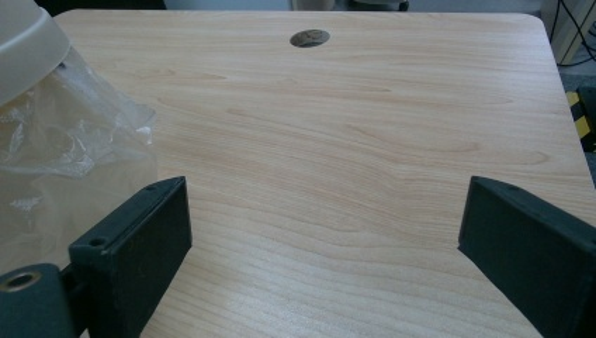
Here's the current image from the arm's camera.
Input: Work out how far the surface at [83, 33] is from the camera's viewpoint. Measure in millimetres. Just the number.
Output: 504
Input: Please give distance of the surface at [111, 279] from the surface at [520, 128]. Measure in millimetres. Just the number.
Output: 261
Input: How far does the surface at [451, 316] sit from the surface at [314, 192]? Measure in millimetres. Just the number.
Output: 104
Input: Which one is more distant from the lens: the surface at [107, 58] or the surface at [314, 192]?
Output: surface at [107, 58]
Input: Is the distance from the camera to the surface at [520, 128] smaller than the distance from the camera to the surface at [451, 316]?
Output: No
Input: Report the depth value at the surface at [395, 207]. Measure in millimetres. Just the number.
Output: 189
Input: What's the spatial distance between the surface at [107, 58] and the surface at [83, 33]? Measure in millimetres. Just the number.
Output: 151
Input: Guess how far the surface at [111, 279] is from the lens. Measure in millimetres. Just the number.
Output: 60
